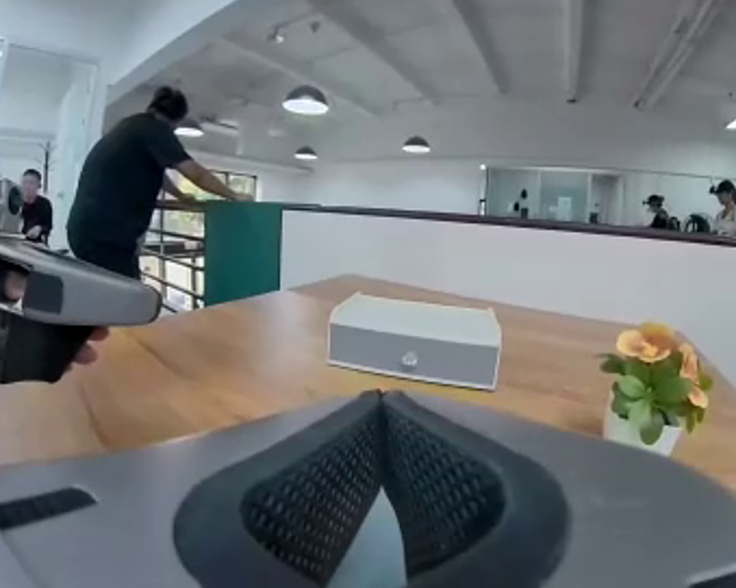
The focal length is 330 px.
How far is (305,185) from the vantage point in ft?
18.022

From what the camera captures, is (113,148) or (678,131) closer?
(113,148)

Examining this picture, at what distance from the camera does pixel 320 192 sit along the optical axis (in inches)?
217.14

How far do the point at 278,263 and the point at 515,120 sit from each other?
5.175 metres

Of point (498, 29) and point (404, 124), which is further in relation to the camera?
point (404, 124)

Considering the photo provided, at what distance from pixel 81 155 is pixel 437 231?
12.214 ft

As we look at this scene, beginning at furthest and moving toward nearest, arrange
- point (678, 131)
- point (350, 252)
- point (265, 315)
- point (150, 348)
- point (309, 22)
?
point (678, 131)
point (309, 22)
point (350, 252)
point (265, 315)
point (150, 348)

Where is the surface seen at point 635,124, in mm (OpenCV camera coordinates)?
(4221, -2472, 3790)

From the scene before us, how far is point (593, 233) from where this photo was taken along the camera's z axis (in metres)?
0.746

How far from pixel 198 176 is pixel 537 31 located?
4217 mm

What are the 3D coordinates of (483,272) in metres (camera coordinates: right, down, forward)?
(0.338, -0.058, 0.936)

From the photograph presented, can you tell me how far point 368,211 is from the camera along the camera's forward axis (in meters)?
1.110

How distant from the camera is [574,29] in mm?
2686

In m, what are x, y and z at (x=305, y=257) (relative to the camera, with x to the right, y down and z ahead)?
(-0.252, -0.143, 1.295)

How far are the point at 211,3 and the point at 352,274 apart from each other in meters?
2.040

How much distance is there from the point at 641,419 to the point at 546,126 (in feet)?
18.974

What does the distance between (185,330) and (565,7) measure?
4.402m

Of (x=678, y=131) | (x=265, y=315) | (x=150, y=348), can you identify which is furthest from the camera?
(x=678, y=131)

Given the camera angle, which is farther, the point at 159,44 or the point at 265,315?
the point at 159,44

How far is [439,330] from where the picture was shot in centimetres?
47.0

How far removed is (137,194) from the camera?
1.293 meters

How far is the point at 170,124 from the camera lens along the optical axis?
1.396 metres

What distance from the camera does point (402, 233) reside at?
1.045 meters
